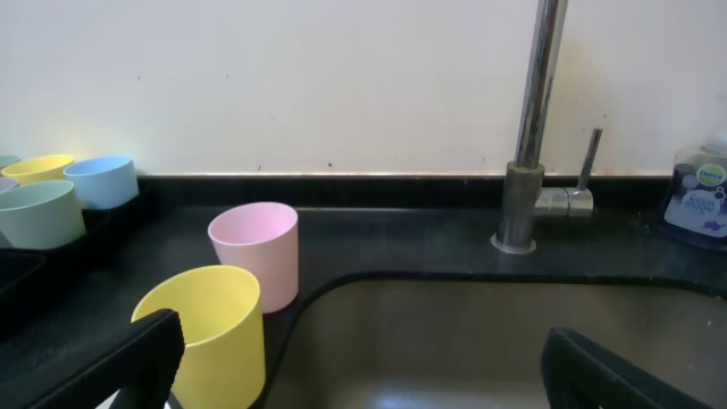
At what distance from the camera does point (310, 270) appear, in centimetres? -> 36 cm.
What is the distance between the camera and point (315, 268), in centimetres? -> 36 cm.
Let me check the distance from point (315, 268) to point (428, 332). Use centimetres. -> 13 cm.
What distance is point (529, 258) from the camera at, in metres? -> 0.36 m.
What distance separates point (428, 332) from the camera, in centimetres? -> 37 cm.
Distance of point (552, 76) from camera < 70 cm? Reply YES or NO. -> YES.
